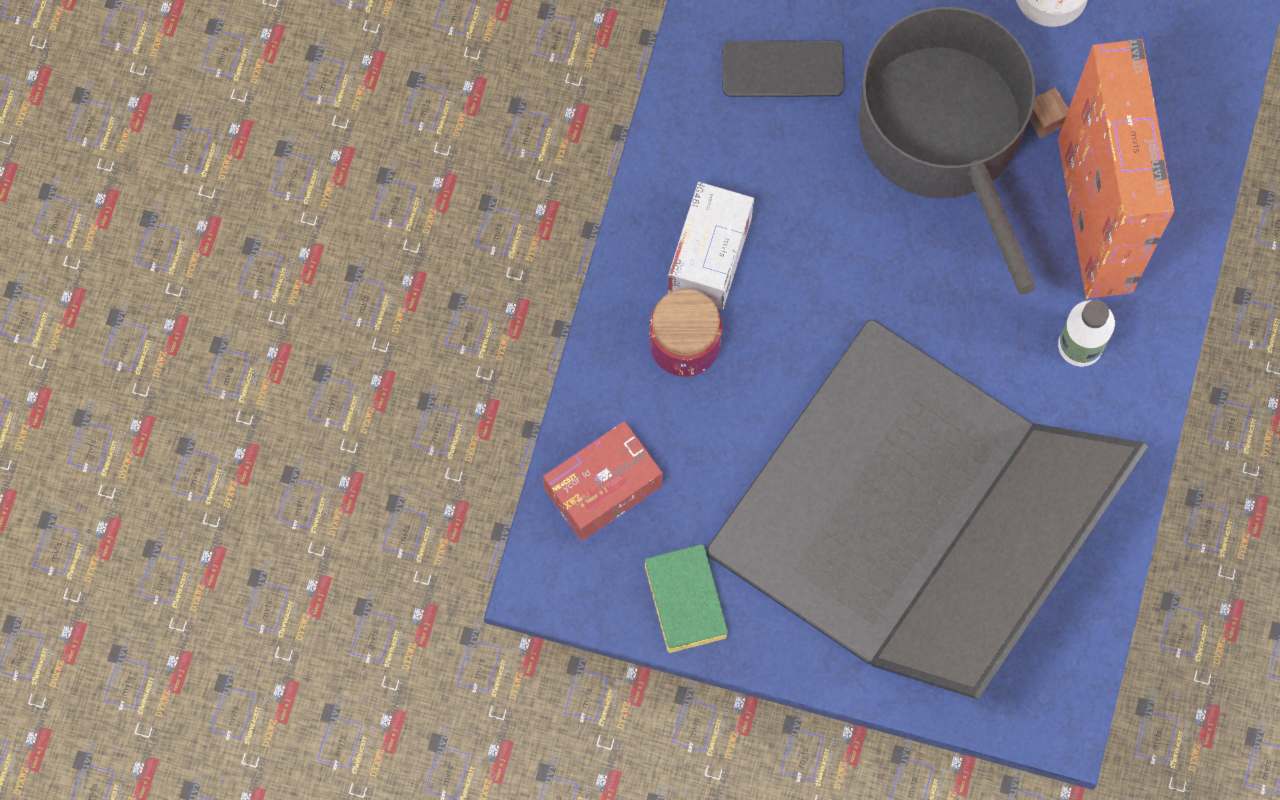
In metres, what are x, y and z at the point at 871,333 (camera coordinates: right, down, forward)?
(0.270, -0.078, 3.633)

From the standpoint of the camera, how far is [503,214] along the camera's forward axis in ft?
14.38

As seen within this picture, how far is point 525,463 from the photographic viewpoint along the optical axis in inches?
168.68

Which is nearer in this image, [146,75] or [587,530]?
[587,530]

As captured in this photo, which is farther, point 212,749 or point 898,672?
point 212,749

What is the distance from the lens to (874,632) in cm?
353.8

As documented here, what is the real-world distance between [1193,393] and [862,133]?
2.817ft

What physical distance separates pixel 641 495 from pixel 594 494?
6.6 centimetres

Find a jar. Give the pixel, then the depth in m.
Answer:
(685,332), 3.545 m

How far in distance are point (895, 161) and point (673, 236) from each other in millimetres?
277

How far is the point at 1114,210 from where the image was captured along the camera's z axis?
11.213 feet

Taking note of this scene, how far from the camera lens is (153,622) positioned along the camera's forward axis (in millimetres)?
4225

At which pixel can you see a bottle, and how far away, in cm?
(1086, 333), 353.9 cm

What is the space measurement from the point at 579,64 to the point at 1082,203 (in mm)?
1061

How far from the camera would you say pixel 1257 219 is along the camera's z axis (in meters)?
4.38

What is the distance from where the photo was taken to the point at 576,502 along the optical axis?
11.562ft

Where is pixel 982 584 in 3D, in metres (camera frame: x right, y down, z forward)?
(0.382, 0.206, 3.466)

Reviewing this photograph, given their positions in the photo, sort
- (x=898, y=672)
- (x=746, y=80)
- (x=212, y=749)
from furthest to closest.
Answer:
(x=212, y=749) > (x=746, y=80) > (x=898, y=672)

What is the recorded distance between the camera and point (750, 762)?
4.17m
